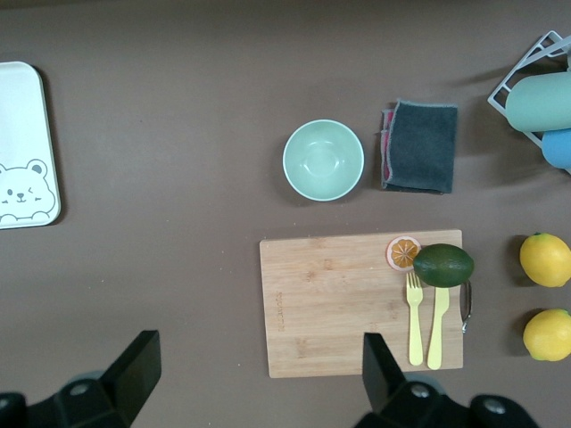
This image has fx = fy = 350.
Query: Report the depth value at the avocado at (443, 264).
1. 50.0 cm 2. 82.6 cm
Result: 1
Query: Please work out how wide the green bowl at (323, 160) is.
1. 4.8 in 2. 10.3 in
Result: 1
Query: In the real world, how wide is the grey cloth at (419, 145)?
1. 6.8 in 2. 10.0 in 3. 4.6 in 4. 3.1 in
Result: 3
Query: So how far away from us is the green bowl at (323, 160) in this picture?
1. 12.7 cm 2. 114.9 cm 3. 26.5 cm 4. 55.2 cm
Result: 4
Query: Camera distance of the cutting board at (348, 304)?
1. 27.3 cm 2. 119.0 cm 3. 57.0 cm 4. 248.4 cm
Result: 3
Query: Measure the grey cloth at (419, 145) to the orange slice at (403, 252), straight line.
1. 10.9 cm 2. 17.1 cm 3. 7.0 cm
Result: 2
